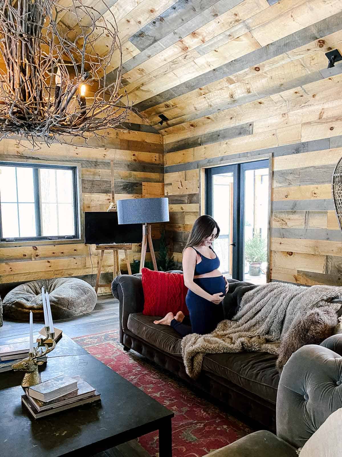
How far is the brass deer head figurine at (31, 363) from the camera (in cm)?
195.2
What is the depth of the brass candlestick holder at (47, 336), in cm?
212.3
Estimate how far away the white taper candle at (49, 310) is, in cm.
215.8
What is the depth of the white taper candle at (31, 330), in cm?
195.2
